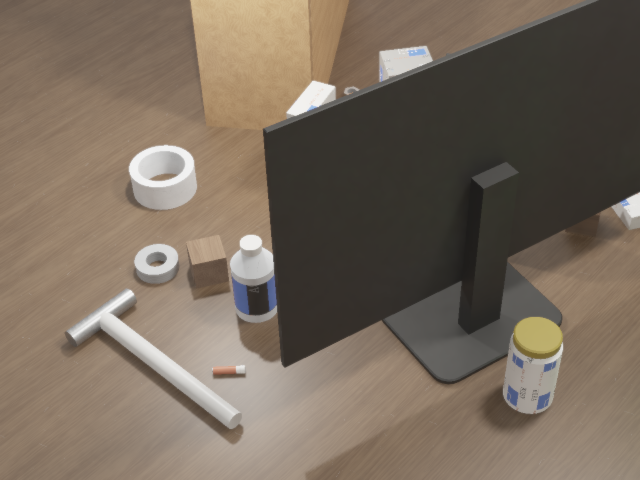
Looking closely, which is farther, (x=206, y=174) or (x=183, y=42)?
(x=183, y=42)

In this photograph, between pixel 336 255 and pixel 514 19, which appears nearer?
pixel 336 255

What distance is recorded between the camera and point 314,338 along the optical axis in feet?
4.47

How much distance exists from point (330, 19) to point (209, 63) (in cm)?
26.0

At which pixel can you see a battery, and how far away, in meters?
(228, 370), 1.476 meters

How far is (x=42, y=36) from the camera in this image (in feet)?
6.89

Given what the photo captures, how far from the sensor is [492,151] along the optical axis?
133.2 centimetres

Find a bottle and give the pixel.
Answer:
(253, 281)

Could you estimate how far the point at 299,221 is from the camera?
121.4cm

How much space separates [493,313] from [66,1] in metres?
1.17

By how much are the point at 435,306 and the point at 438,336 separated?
0.06 meters

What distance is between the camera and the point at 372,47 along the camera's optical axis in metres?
2.04

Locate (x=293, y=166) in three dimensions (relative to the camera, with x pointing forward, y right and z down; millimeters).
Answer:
(1156, -28, -78)

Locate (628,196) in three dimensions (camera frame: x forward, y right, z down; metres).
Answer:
(1.575, 0.448, -0.063)

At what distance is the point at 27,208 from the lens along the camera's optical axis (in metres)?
1.74

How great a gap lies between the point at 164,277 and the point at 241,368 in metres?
0.21

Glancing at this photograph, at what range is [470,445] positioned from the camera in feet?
4.55

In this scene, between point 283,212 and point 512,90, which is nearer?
point 283,212

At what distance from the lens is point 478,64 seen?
1221 mm
